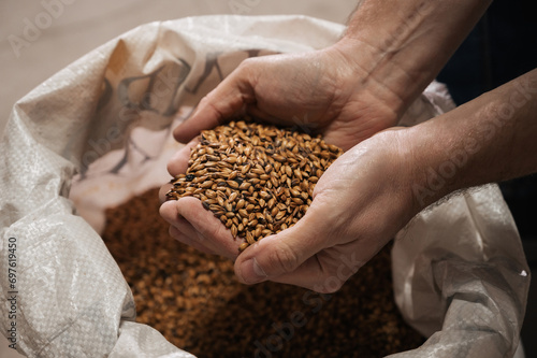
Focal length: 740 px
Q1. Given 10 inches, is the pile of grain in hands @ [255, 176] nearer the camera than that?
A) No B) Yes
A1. A)

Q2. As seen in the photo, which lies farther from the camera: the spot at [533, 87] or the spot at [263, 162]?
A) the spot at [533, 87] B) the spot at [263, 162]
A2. B)

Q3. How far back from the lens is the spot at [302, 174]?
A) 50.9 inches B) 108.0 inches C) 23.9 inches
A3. C)

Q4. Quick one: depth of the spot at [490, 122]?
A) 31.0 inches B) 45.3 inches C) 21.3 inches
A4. C)

